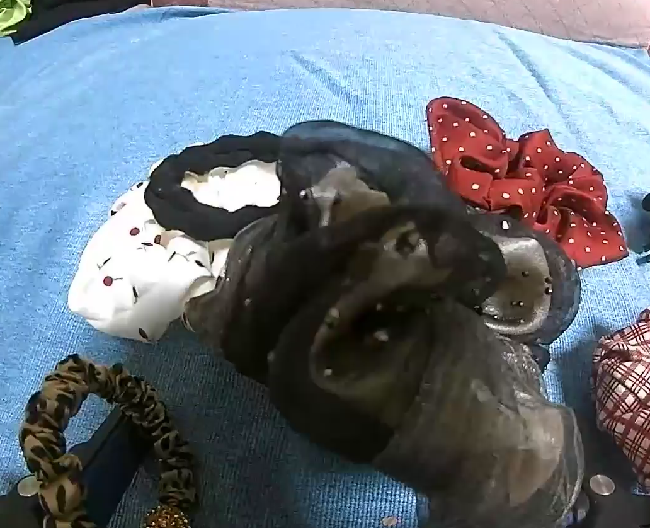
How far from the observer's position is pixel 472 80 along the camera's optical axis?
0.231 metres

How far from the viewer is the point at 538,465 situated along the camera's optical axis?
50mm

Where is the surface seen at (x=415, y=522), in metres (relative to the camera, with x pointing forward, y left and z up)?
(0.082, -0.024, -0.066)

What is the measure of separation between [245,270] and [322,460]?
0.185 ft

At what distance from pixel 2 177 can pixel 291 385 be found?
0.818 feet

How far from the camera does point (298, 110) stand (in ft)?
0.661

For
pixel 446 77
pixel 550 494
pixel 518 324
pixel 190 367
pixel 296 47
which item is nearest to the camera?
pixel 550 494

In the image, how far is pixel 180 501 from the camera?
8.0cm

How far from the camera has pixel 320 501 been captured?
0.086 meters

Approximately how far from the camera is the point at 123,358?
0.364ft

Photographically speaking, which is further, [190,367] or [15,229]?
[15,229]

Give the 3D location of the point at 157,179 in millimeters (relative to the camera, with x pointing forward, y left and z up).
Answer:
(102, 48, 25)

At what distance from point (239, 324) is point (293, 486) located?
0.050m

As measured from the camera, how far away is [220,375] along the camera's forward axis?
0.108m

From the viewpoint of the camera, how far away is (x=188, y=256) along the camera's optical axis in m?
0.091

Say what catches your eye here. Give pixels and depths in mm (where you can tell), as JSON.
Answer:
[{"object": "leopard-print scrunchie", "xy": [106, 474], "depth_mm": 72}, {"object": "red polka-dot scrunchie", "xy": [528, 184], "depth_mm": 107}, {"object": "black hair band", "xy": [188, 200]}, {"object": "white cherry-print scrunchie", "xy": [138, 272], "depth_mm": 97}, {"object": "dark sheer organza scrunchie", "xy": [383, 322], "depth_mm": 61}]

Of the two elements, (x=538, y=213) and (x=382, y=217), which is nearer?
(x=382, y=217)
